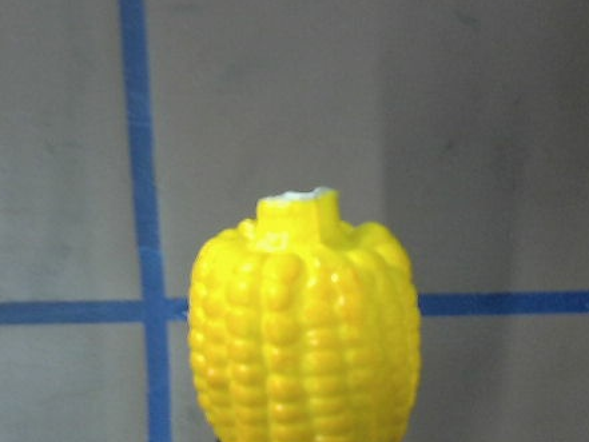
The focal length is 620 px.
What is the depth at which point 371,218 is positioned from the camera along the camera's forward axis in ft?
0.84

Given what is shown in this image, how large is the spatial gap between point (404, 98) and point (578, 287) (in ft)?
0.36

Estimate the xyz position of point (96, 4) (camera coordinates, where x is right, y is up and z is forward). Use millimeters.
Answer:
(-75, 83, 236)

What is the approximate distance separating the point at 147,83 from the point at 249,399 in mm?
159

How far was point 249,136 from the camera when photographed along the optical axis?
24.8 cm

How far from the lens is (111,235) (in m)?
0.25

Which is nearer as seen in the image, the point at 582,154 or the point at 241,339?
the point at 241,339

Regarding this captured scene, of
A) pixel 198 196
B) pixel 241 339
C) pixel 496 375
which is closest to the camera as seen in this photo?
pixel 241 339

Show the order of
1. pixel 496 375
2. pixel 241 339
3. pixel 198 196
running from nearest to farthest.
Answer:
pixel 241 339, pixel 198 196, pixel 496 375

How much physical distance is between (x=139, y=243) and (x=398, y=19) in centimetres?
13.5

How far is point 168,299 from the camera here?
256 mm

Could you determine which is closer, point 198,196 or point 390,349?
point 390,349

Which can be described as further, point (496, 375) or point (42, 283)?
point (496, 375)

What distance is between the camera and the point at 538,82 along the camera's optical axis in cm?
25.3

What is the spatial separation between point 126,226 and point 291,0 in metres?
0.11

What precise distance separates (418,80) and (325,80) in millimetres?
37

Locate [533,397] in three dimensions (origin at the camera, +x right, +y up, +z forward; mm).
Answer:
(104, -77, 274)

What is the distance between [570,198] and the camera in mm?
262

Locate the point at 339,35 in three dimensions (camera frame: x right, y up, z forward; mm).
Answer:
(17, 72, 245)

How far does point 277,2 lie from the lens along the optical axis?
0.790 ft

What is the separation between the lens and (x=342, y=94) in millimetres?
248

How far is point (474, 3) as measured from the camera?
24.6cm

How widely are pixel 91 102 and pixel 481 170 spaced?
0.16 metres
